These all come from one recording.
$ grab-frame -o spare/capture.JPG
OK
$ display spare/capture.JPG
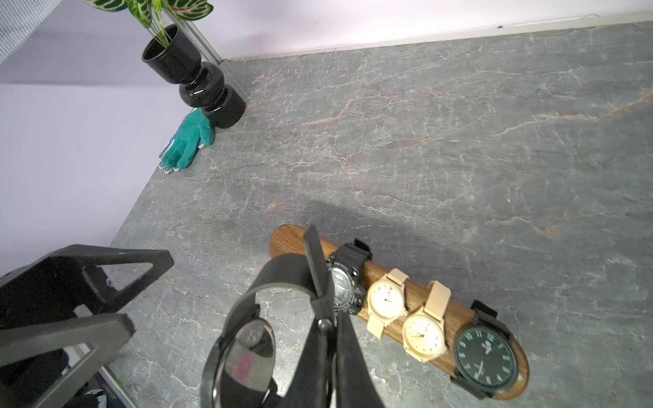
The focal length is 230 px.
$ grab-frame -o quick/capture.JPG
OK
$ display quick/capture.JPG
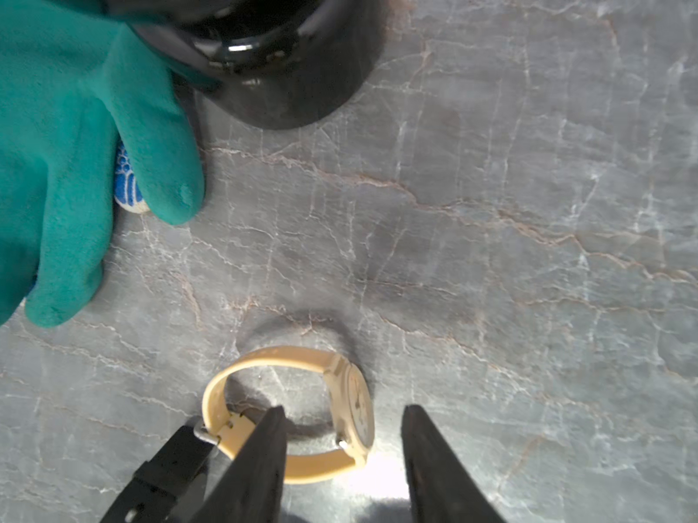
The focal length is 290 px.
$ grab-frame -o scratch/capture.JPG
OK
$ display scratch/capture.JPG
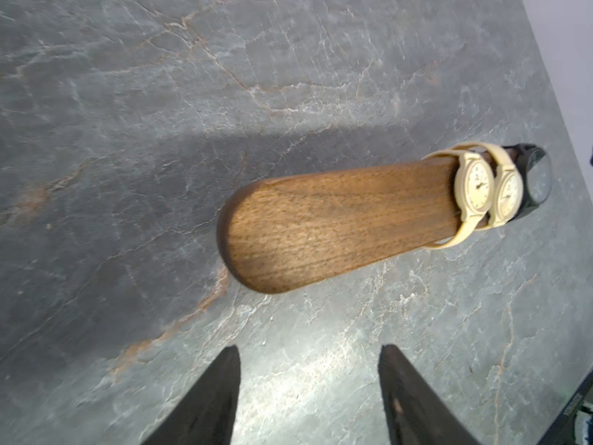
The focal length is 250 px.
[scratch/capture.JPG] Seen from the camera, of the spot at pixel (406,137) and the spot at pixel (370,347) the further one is the spot at pixel (406,137).
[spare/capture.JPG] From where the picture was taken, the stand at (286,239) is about 26.9 centimetres away.
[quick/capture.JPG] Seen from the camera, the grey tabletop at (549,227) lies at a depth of 12.7 centimetres.
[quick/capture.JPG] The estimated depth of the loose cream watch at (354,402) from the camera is 11.7 centimetres.
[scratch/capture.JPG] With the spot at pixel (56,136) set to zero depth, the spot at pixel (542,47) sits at 26.9 centimetres.
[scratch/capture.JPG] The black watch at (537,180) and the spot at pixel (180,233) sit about 25.8 centimetres from each other.
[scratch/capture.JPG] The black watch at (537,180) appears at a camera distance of 17.7 centimetres.
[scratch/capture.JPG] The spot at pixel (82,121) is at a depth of 16.2 centimetres.
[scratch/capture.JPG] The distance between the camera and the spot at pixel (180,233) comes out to 17.2 centimetres.
